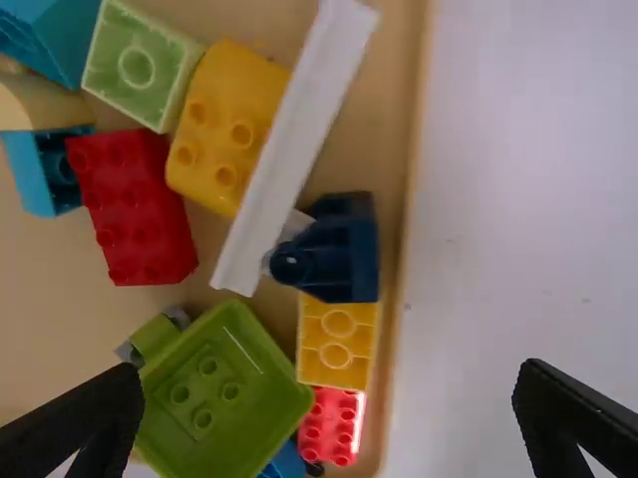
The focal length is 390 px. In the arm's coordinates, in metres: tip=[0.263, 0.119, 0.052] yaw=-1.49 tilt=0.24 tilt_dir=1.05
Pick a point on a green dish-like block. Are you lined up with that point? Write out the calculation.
Green dish-like block: pixel (219, 388)
Where the gripper would land: (354, 298)
Gap right in the picture ≈ -0.059 m
Gap up in the picture ≈ -0.050 m
Picture right, in the arm's axes = (cos(yaw), sin(yaw)) = (cos(-1.49), sin(-1.49)) = (0.081, -0.997)
Picture up, in the arm's axes = (-sin(yaw), cos(yaw)) = (0.997, 0.081)
Move = gap right × picture right + gap up × picture up = -0.059 × (0.081, -0.997) + (-0.050) × (0.997, 0.081) = (-0.055, 0.055) m
Goal = tip + move = (0.263, 0.119) + (-0.055, 0.055) = (0.208, 0.174) m
Length of the move = √((-0.055)² + 0.055²) = 0.078 m
Lined up (within 0.02 m)? 0.078 ≥ 0.02, so no
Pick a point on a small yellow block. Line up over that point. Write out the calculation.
Small yellow block: pixel (338, 344)
Where the gripper would land: (354, 298)
Gap right in the picture ≈ -0.008 m
Gap up in the picture ≈ -0.027 m
Picture right, in the arm's axes = (cos(yaw), sin(yaw)) = (cos(-1.49), sin(-1.49)) = (0.081, -0.997)
Picture up, in the arm's axes = (-sin(yaw), cos(yaw)) = (0.997, 0.081)
Move = gap right × picture right + gap up × picture up = -0.008 × (0.081, -0.997) + (-0.027) × (0.997, 0.081) = (-0.028, 0.006) m
Goal = tip + move = (0.263, 0.119) + (-0.028, 0.006) = (0.235, 0.125) m
Length of the move = √((-0.028)² + 0.006²) = 0.029 m
Already lined up (within 0.02 m)? 0.029 ≥ 0.02, so no
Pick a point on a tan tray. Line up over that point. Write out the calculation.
Tan tray: pixel (50, 320)
Where the gripper would land: (354, 298)
Gap right in the picture ≈ -0.175 m
Gap up in the picture ≈ -0.045 m
Picture right, in the arm's axes = (cos(yaw), sin(yaw)) = (cos(-1.49), sin(-1.49)) = (0.081, -0.997)
Picture up, in the arm's axes = (-sin(yaw), cos(yaw)) = (0.997, 0.081)
Move = gap right × picture right + gap up × picture up = -0.175 × (0.081, -0.997) + (-0.045) × (0.997, 0.081) = (-0.059, 0.171) m
Goal = tip + move = (0.263, 0.119) + (-0.059, 0.171) = (0.204, 0.290) m
Length of the move = √((-0.059)² + 0.171²) = 0.181 m
Already lined up (within 0.02 m)? 0.181 ≥ 0.02, so no
